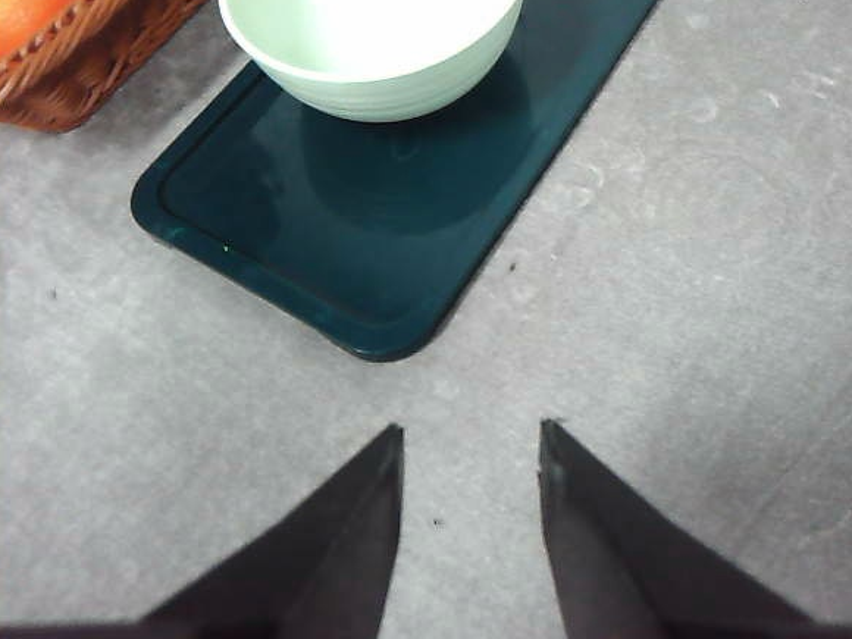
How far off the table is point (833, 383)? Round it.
Approximately 0 inches
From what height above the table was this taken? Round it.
Approximately 10 inches
